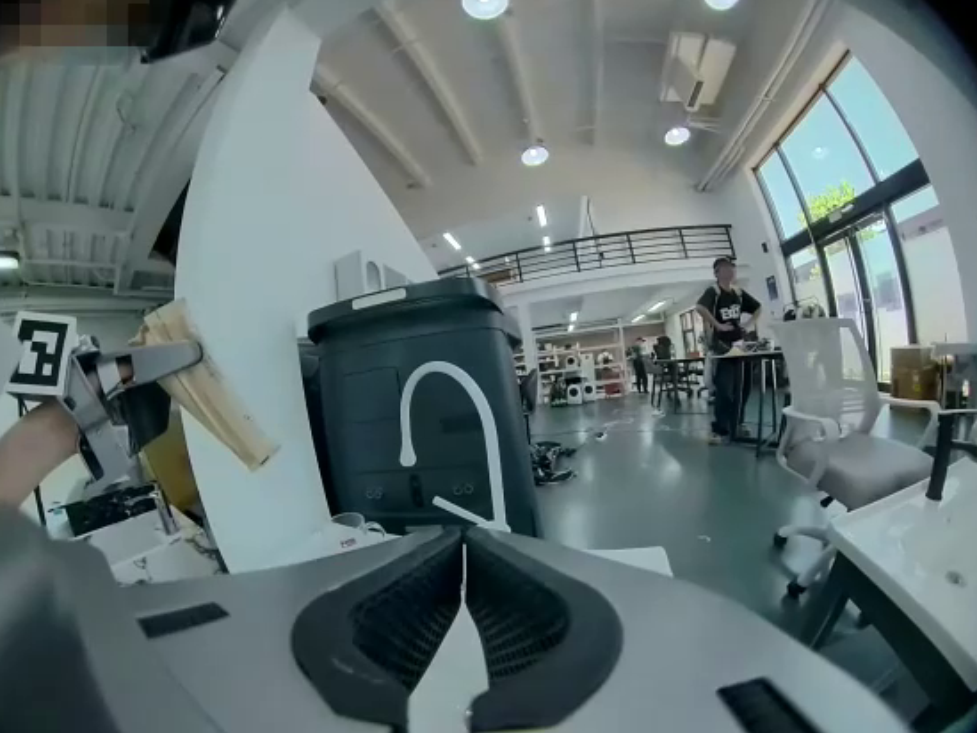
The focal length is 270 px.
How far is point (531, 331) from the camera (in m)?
5.08
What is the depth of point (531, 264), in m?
5.11
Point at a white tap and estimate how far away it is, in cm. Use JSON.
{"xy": [445, 367], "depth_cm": 36.4}
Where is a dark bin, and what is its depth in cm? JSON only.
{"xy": [374, 338], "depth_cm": 61.4}
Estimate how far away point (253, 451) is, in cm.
25.3
